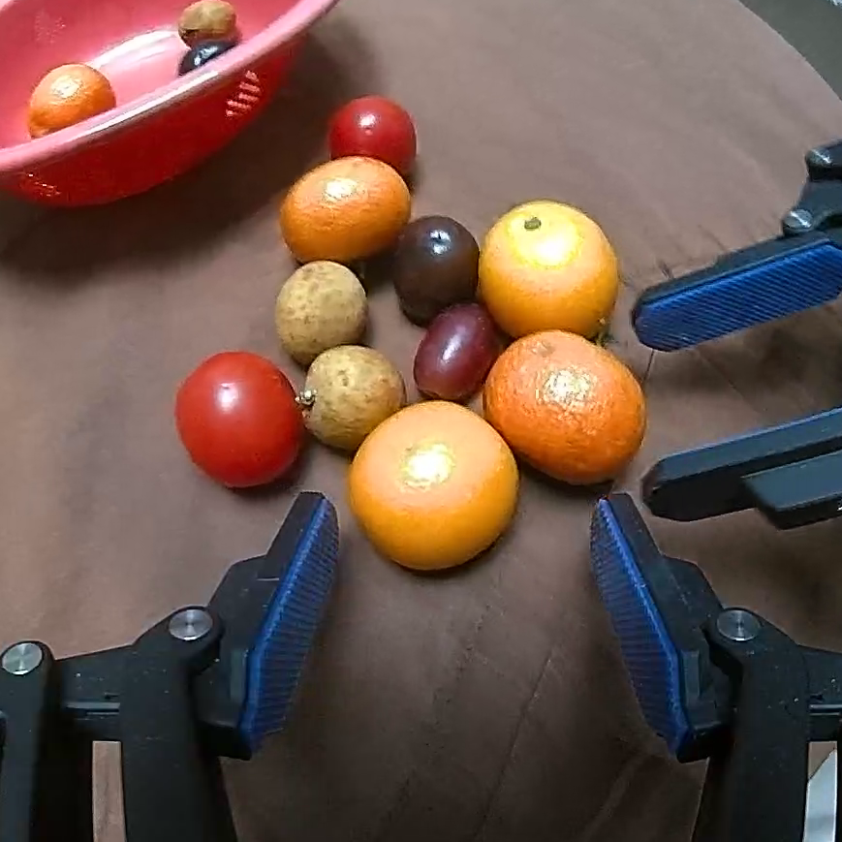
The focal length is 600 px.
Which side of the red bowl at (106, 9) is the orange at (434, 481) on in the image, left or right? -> right
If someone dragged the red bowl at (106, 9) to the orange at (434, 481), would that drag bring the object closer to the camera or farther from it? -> closer
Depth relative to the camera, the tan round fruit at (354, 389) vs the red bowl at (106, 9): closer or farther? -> closer
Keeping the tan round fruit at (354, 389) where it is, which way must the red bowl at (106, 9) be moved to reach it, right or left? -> right
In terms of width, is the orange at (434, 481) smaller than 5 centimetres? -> yes
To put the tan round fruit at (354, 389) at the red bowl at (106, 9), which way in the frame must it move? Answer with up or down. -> up
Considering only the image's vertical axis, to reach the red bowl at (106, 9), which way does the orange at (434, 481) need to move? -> up
